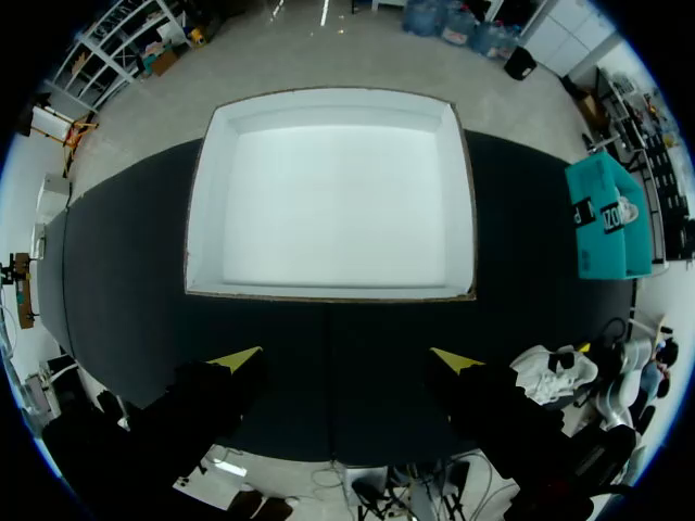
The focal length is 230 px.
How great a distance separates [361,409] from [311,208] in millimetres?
354

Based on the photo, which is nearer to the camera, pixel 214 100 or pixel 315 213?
pixel 315 213

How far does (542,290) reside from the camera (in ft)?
1.137

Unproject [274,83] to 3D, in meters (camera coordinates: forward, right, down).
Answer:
(0.449, -0.200, -0.497)

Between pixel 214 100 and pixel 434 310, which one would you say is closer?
pixel 434 310

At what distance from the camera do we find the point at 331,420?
35.0 cm

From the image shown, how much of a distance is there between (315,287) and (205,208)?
20.9cm

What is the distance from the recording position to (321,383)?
350 millimetres

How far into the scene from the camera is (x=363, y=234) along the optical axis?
349 millimetres

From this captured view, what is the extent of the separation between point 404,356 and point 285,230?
0.921 ft

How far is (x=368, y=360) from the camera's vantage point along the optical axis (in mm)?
350

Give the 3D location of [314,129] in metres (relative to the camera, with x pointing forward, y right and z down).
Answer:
(0.350, -0.059, -0.241)

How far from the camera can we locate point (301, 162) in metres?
0.350

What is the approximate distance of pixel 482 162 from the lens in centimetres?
35.0

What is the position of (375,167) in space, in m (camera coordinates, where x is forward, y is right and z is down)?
(0.350, 0.045, -0.162)

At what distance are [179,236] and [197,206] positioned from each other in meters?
0.148

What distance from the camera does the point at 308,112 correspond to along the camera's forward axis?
0.309 m

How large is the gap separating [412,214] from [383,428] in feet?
1.274

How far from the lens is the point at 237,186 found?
35.0cm

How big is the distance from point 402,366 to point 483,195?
33.3cm
